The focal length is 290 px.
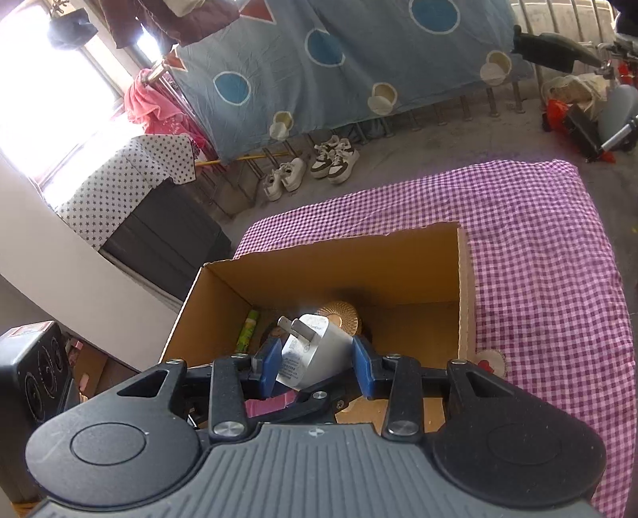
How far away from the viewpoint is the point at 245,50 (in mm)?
1069

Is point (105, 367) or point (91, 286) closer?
point (91, 286)

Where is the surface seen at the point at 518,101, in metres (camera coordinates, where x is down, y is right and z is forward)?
(-0.792, 0.935, 0.967)

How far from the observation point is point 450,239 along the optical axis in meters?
0.203

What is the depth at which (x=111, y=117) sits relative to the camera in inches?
51.49

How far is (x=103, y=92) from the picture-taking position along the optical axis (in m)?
1.287

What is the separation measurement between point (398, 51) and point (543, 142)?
69.9cm

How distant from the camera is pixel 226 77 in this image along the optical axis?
1203 millimetres

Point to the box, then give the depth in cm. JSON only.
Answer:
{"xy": [359, 255], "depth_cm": 25.2}

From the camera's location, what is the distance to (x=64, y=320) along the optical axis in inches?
25.95

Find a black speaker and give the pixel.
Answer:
(36, 370)

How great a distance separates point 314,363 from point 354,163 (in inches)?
53.36

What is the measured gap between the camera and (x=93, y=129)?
1.231m

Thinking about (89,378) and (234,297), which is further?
(89,378)

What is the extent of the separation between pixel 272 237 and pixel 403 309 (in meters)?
0.284

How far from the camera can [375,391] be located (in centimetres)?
9.2

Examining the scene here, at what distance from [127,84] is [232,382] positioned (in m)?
2.130

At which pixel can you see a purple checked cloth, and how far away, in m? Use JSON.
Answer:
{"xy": [538, 247], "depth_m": 0.245}

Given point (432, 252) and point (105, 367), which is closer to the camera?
point (432, 252)

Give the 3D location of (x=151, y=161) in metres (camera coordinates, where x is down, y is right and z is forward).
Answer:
(-0.434, -0.646, 0.983)
